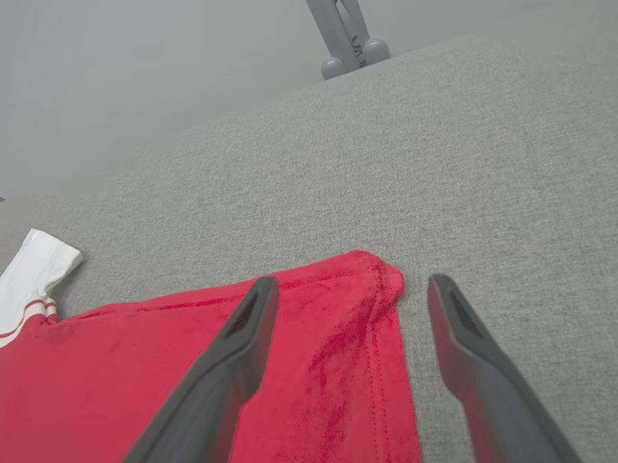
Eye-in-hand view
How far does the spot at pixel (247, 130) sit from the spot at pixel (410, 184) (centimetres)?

about 18.9 centimetres

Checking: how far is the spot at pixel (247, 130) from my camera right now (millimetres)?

about 352 millimetres

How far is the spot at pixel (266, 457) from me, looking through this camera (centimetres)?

about 16.9 centimetres

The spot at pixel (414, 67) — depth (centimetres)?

about 29.9 centimetres

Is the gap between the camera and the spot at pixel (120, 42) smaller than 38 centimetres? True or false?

false

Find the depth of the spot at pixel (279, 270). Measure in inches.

about 8.9 inches

